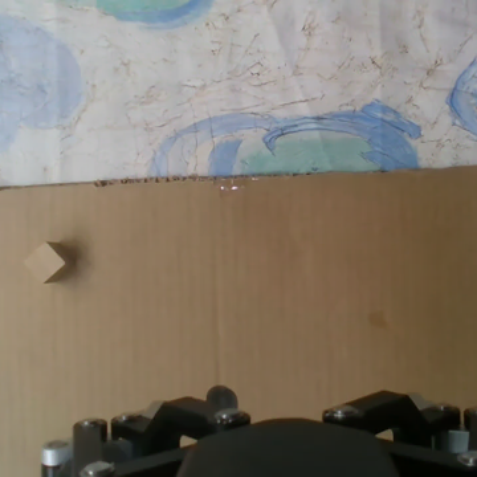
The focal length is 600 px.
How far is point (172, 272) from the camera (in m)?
0.42
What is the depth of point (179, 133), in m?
0.42
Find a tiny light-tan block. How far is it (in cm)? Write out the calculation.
Position in the image: (47, 264)
Endpoints: (35, 250), (60, 274)
Apparent size = sqrt((60 - 35)**2 + (274 - 250)**2) = 35 px
True size ~ 2.3 cm
Distance from the camera = focal length * true size / apparent size = 600 * 2.3 / 35 = 39.4 cm
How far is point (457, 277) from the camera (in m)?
0.42
